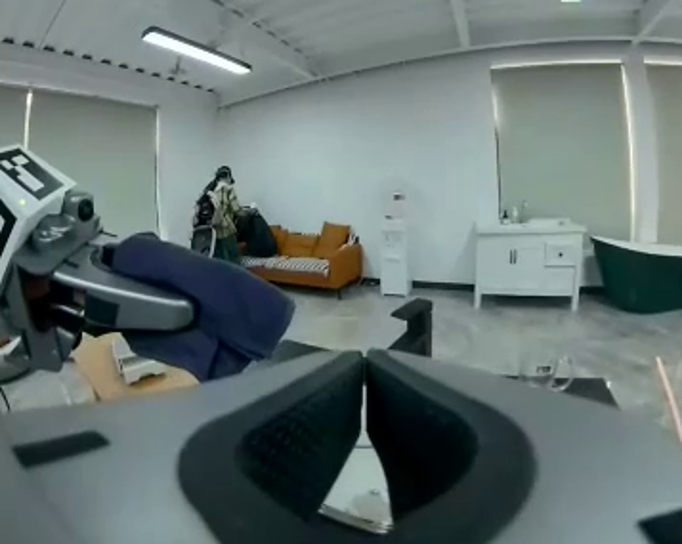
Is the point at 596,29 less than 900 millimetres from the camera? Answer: No
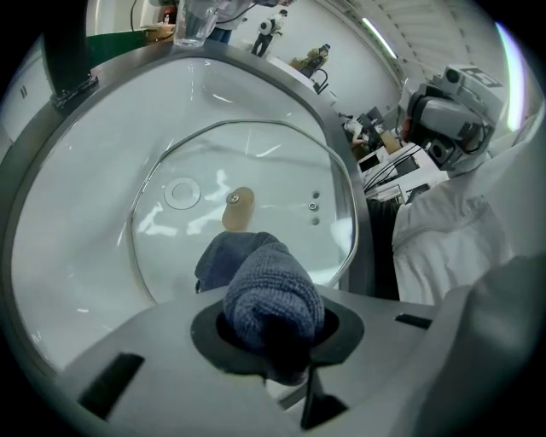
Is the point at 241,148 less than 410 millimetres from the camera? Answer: Yes
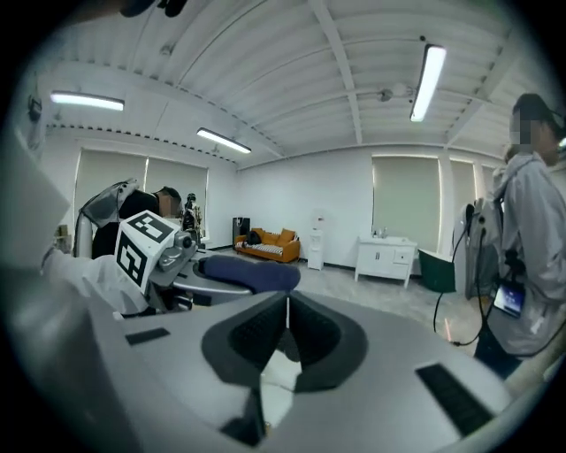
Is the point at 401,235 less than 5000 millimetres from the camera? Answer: Yes
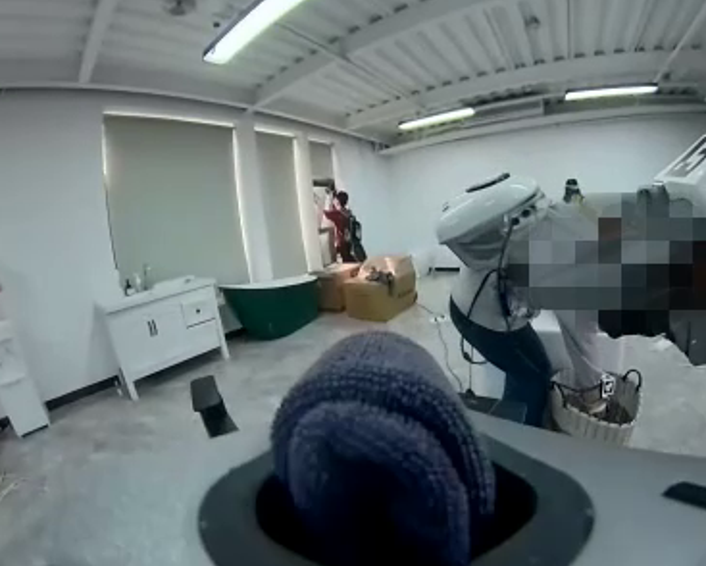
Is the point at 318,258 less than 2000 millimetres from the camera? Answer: No
